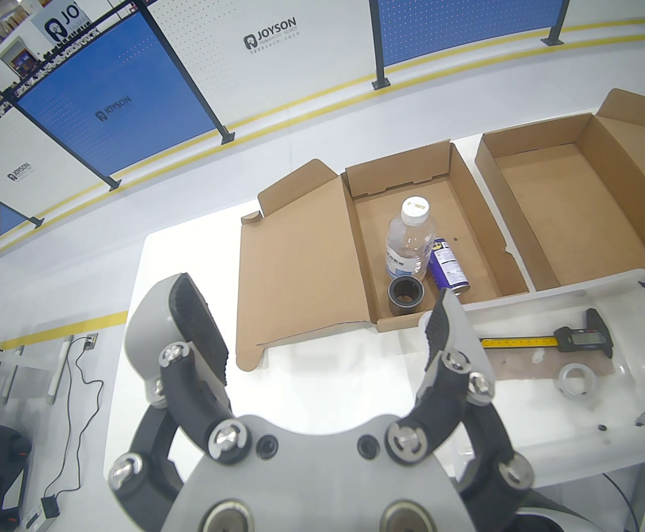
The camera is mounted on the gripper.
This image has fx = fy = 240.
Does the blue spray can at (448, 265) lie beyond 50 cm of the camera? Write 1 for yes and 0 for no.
0
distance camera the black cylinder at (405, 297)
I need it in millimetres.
372 mm
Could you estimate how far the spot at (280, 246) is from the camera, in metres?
0.504 m
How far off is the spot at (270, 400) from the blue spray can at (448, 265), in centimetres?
36.9 cm
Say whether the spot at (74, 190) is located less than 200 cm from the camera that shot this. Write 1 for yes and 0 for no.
0
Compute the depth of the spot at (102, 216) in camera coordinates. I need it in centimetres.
242.8 cm
